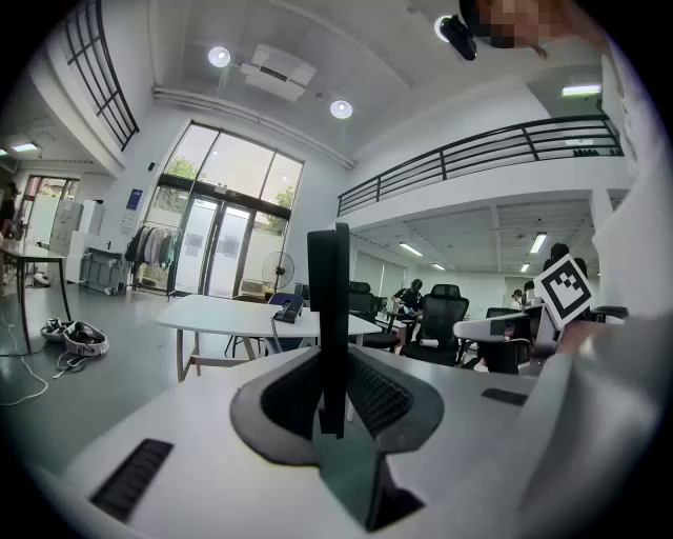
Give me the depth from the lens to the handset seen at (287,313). ~0.82 m
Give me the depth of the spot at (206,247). ~3.08 m
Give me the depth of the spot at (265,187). ~3.83 m
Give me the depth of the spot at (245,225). ~3.59 m
